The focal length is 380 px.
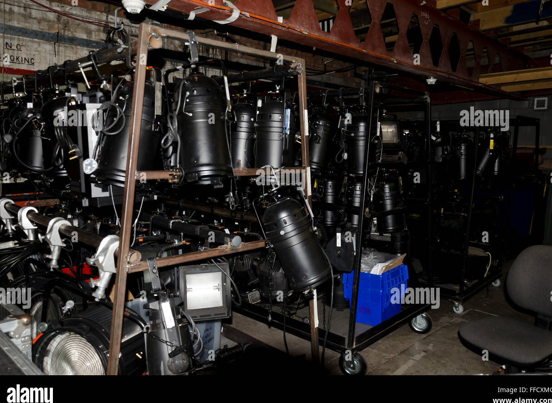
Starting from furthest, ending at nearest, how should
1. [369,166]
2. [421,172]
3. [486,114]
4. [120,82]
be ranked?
[486,114] → [421,172] → [369,166] → [120,82]

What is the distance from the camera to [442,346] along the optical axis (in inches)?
141

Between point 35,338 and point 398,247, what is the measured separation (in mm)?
3203

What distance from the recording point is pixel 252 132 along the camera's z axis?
264cm

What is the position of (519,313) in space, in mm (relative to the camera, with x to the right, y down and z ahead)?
(2819, 1294, 4351)

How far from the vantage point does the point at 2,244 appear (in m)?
3.07

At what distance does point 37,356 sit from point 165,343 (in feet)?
2.79

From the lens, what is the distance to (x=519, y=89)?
588 cm

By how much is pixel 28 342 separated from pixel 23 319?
10 cm

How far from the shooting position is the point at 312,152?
3.41 metres

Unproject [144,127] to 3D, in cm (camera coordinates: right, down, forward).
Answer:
(-66, -37, 190)

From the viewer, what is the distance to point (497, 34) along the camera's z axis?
196 inches

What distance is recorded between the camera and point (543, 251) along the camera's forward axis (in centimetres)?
254

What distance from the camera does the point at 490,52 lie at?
4.99 metres

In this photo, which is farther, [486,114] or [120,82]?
[486,114]

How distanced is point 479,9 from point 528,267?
3313 mm

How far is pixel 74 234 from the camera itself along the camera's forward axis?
220 cm

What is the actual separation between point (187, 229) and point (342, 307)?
2225 mm

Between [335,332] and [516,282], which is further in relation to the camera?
[335,332]

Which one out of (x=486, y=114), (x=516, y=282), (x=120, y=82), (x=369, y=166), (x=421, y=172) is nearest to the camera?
(x=120, y=82)

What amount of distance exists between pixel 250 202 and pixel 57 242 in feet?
5.21

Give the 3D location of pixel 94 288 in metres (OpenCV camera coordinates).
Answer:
(-1.32, 0.63, 2.77)

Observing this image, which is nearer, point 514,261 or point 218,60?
point 218,60
